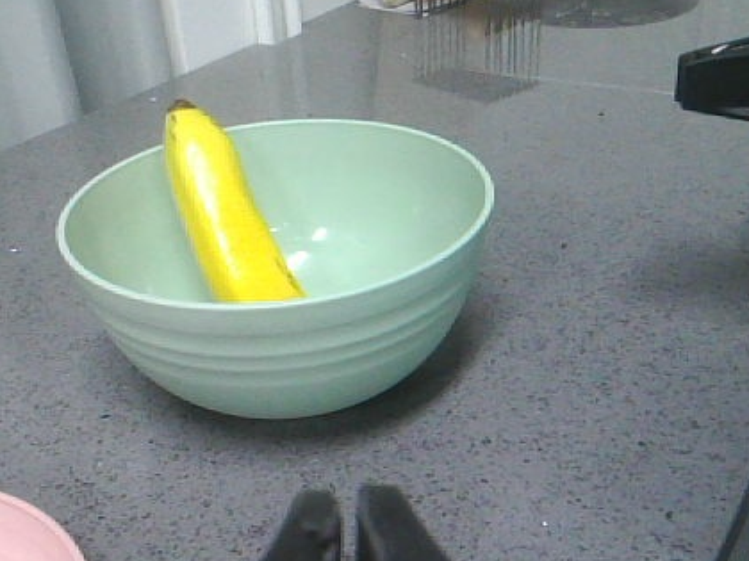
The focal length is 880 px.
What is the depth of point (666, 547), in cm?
34.3
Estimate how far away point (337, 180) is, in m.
0.492
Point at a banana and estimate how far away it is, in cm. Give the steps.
Pixel: (243, 264)
Edge pixels: (184, 224), (250, 193)
Size in pixels = √((250 - 184)² + (224 - 193)²) = 73 px
Physical size ≈ 3.7 cm
Depth = focal length · physical size / size in pixels = 880 · 3.7 / 73 = 44.6 cm
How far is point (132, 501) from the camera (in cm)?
37.6
